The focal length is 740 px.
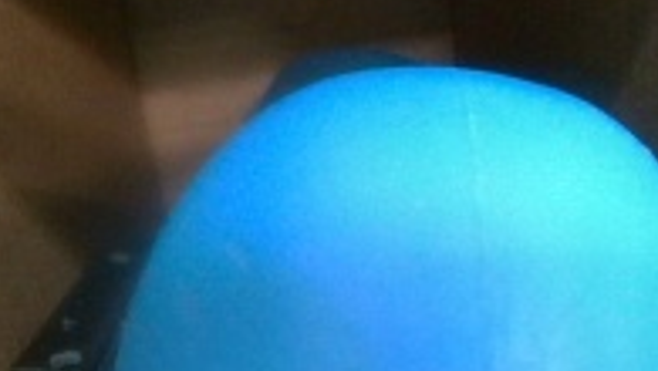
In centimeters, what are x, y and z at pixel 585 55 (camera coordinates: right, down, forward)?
(4.2, -2.1, 12.5)

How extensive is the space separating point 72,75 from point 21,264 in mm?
57

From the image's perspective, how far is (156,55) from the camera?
0.702 ft

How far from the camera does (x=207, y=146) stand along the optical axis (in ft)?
0.720

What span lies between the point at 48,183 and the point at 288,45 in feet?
0.334

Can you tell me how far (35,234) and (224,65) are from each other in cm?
10.7

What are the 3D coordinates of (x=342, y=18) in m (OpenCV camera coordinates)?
(0.004, -0.047, 0.214)

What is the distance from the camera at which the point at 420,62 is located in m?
0.220

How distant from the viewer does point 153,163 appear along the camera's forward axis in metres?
0.215

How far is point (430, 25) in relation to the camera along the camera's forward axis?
0.214 m

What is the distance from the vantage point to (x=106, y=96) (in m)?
0.176

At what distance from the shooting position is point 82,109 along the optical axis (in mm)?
156

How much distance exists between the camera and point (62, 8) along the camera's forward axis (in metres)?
0.153
